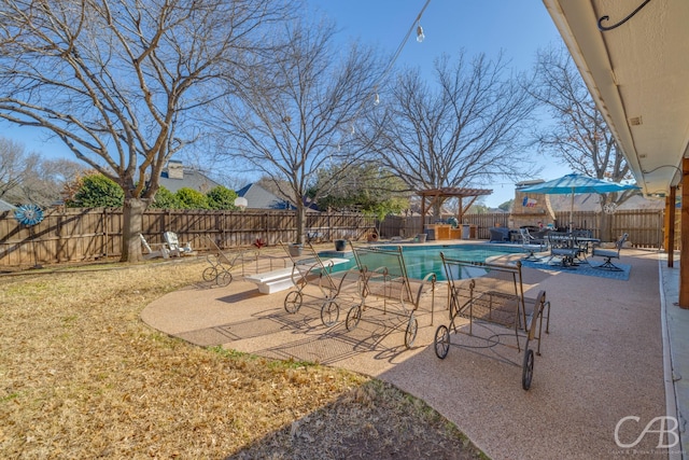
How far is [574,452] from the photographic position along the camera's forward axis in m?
1.94

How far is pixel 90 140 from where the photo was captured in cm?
977

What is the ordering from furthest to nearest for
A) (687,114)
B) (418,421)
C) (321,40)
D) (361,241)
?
(361,241) > (321,40) > (687,114) > (418,421)

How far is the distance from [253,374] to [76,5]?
7.49 meters

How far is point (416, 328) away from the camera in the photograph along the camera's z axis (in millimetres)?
3613

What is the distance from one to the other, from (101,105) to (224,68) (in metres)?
3.79

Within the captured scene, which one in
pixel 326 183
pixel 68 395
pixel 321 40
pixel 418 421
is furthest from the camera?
pixel 326 183

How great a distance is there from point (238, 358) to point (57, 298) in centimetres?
470

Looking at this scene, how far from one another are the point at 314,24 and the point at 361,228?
36.2 feet

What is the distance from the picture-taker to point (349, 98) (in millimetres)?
12086

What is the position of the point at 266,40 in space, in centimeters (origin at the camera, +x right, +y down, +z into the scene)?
(-219, -532, 870)

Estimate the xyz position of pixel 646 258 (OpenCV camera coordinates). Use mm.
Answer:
(9687, 898, 9945)

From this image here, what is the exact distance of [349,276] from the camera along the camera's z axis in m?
4.70

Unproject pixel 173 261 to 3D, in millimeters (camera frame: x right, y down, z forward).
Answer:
(-5220, 955, 9484)

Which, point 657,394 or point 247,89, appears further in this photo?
point 247,89

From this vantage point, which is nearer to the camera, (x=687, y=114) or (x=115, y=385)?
(x=115, y=385)

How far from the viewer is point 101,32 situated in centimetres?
750

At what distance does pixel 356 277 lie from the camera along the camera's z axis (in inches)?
182

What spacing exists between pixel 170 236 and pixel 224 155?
147 inches

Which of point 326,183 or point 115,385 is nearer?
point 115,385

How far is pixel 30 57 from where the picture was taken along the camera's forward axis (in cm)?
710

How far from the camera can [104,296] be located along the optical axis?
5836mm

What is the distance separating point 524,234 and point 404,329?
9.96 meters
